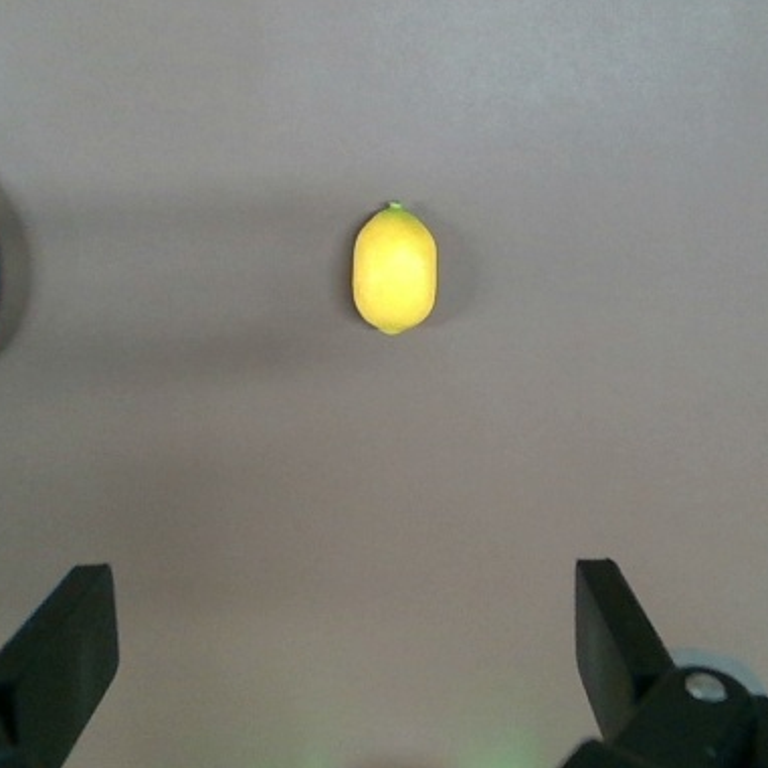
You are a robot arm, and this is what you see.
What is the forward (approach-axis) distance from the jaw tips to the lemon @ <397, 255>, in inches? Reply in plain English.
Approx. 15 inches.

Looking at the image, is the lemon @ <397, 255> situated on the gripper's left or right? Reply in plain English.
My answer: right.

